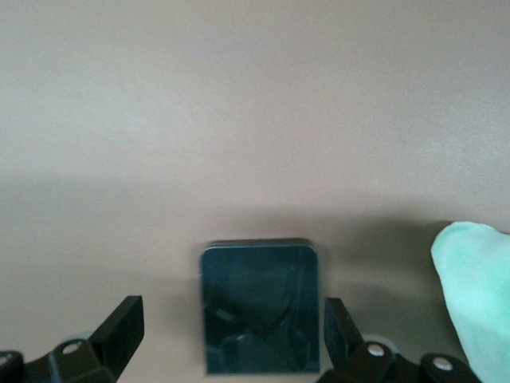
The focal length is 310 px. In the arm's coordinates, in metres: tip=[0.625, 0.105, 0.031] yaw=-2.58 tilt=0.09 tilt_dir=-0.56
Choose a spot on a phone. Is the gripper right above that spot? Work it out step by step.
Phone: pixel (258, 307)
Where the gripper would land: (240, 288)
Offset right in the picture ≈ 0.011 m
Offset up in the picture ≈ -0.012 m
Picture right, in the arm's axes = (cos(yaw), sin(yaw)) = (cos(-2.58), sin(-2.58)) = (-0.846, -0.533)
Picture up, in the arm's axes = (-sin(yaw), cos(yaw)) = (0.533, -0.846)
Move = offset right × picture right + offset up × picture up = 0.011 × (-0.846, -0.533) + (-0.012) × (0.533, -0.846) = (-0.016, 0.004) m
Goal = tip + move = (0.625, 0.105) + (-0.016, 0.004) = (0.609, 0.109) m
Distance to move = √((-0.016)² + 0.004²) = 0.016 m
Lined up (within 0.02 m)? 0.016 < 0.02, so yes
